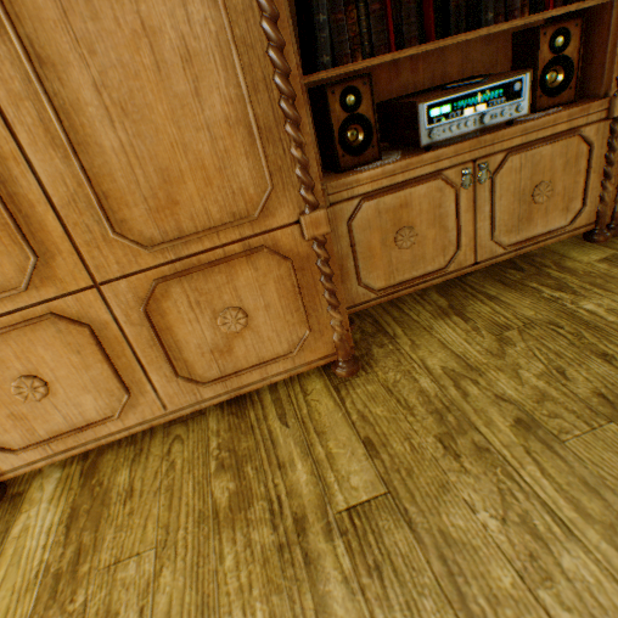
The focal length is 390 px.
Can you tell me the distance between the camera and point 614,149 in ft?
5.42

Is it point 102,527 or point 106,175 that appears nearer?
point 106,175

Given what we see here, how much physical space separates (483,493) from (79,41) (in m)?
1.40

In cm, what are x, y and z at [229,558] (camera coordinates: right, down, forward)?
(-20, 61, 95)

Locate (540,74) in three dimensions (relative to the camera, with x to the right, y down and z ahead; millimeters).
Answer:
(921, -933, 1565)

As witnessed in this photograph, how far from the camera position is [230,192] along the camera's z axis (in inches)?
42.2

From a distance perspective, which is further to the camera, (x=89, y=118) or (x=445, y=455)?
(x=445, y=455)

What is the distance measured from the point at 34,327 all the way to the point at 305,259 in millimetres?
804

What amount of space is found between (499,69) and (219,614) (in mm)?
2215

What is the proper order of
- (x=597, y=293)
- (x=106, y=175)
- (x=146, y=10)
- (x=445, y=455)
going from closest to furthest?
(x=146, y=10)
(x=106, y=175)
(x=445, y=455)
(x=597, y=293)

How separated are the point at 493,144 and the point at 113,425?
5.64ft

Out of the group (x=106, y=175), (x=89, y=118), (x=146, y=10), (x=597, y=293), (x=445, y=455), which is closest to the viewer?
(x=146, y=10)

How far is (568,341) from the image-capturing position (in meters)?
1.34

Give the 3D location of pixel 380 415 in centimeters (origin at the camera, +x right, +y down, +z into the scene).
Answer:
(22, 34, 124)

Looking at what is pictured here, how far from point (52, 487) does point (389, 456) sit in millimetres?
1106

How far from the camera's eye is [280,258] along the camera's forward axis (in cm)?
118

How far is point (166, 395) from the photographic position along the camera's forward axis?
130 centimetres

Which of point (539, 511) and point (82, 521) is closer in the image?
point (539, 511)

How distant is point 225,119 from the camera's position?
99 centimetres

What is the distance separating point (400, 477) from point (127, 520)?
0.78 metres

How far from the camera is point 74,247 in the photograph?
1022 mm

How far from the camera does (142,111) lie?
93 centimetres

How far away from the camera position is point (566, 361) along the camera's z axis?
1.26 meters
